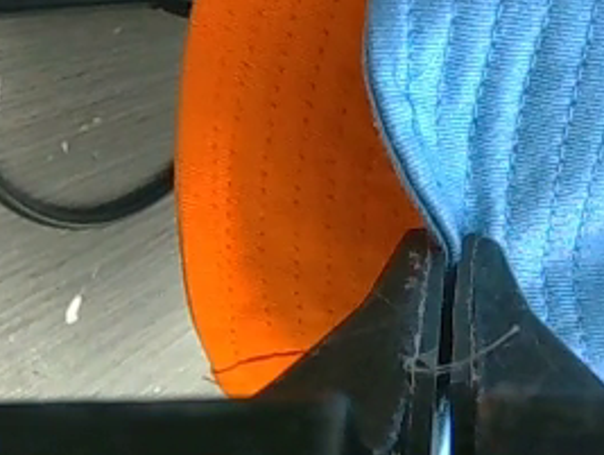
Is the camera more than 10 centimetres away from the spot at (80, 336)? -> yes
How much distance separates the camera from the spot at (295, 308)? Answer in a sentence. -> The z-distance from the camera to the spot at (295, 308) is 17.2 centimetres.
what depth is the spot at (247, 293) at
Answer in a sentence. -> In camera coordinates, the spot at (247, 293) has a depth of 17.4 centimetres.
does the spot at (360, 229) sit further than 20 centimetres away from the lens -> no
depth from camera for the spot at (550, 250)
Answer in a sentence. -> The spot at (550, 250) lies at roughly 14.3 centimetres from the camera.
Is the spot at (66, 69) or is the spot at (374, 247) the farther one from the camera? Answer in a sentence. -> Of the two, the spot at (66, 69) and the spot at (374, 247), the farther is the spot at (66, 69).
